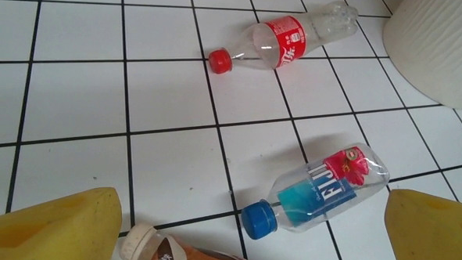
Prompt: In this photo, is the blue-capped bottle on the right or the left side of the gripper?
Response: Right.

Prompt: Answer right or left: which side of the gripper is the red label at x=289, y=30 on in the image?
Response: Right.

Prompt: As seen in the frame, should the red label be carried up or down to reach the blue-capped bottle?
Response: Down.

